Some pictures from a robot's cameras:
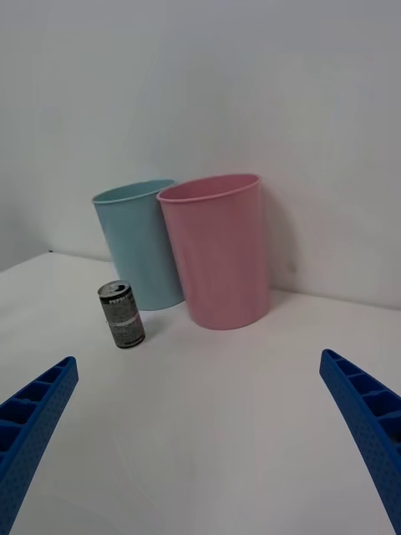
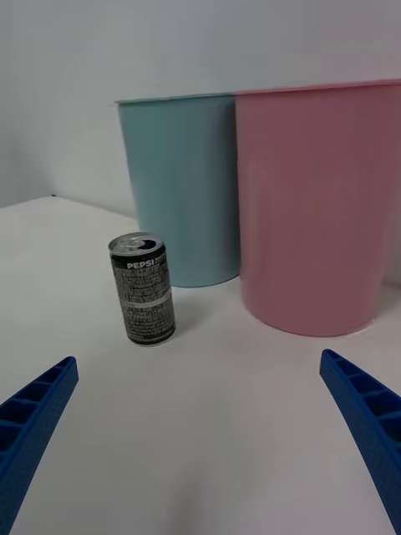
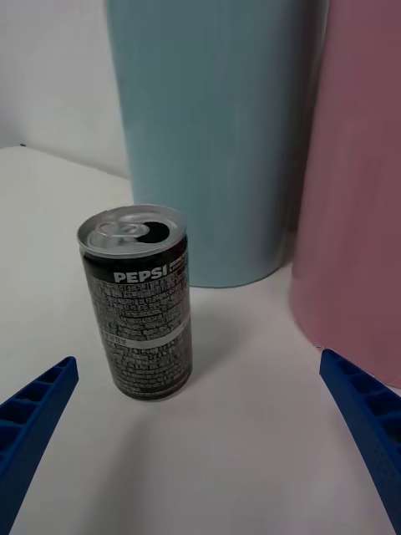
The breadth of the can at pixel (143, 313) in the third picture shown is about 4.9 cm.
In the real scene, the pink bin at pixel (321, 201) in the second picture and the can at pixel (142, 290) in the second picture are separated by 16.9 cm, point to point.
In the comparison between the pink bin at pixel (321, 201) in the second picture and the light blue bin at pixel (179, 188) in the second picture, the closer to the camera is the pink bin.
